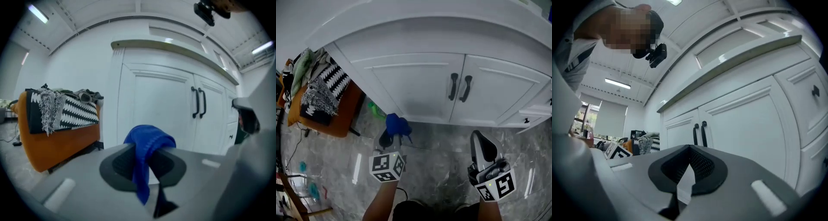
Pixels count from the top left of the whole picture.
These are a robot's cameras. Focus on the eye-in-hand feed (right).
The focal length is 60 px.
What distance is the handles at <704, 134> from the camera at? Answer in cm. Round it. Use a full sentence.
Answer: The handles at <704, 134> sits 20 cm from the camera.
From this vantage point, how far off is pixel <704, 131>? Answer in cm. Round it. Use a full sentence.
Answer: The z-distance from the camera to pixel <704, 131> is 20 cm.
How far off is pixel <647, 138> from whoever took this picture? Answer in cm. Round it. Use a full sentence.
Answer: Pixel <647, 138> is at a depth of 63 cm.
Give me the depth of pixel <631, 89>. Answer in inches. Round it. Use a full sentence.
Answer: Along the camera's viewing axis, pixel <631, 89> is 98 in out.
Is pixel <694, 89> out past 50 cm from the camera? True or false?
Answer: false
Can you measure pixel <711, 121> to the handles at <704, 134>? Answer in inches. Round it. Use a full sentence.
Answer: A straight line from pixel <711, 121> to the handles at <704, 134> would be 2 in long.
